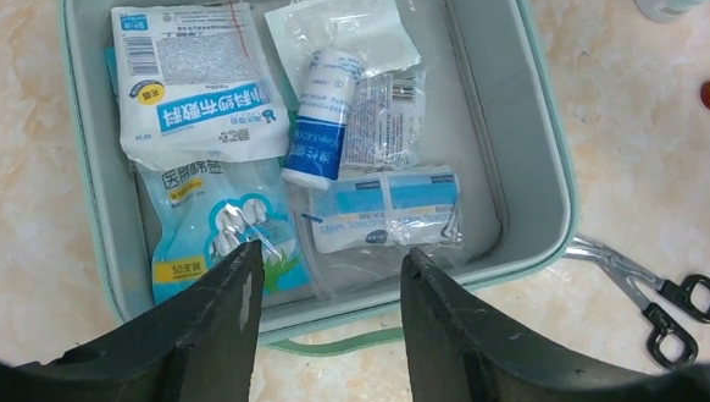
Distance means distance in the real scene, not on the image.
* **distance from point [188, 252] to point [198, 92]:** 96 millimeters
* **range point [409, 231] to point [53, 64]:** 260 millimeters
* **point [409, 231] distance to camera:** 338 millimeters
